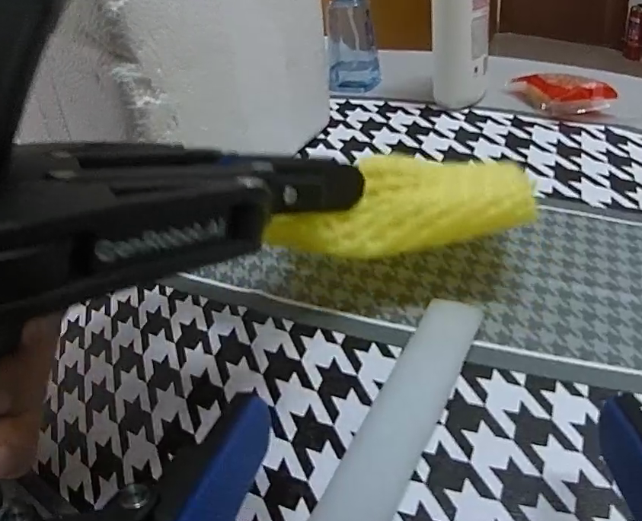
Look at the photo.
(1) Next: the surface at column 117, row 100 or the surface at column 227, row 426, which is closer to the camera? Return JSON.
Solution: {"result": "surface at column 227, row 426"}
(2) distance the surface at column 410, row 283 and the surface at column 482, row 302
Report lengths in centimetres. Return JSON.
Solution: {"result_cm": 3.4}
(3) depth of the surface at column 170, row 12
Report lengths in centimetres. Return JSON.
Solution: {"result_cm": 19.2}
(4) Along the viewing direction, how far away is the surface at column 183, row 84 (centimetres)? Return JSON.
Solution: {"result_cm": 21.6}
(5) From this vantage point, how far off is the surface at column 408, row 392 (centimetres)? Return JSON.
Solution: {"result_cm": 15.4}
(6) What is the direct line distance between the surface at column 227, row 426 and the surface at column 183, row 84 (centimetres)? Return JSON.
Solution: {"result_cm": 17.5}
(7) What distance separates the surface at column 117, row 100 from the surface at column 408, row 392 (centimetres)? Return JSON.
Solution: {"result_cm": 18.3}
